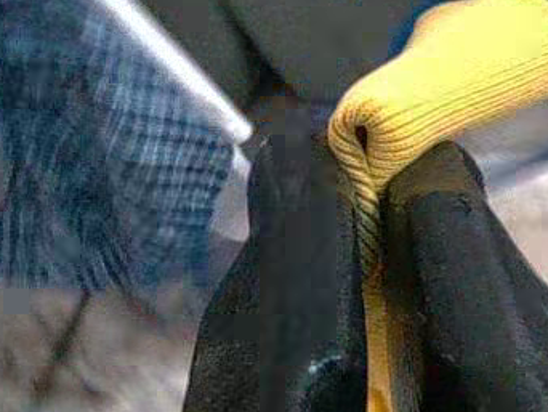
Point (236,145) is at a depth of 575 mm.
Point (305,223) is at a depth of 69 mm.
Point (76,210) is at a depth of 621 mm.
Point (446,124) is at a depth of 79 mm.
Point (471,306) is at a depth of 61 mm.
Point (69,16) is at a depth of 490 mm.
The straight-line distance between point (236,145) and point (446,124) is 501 mm.
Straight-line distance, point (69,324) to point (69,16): 760 mm.
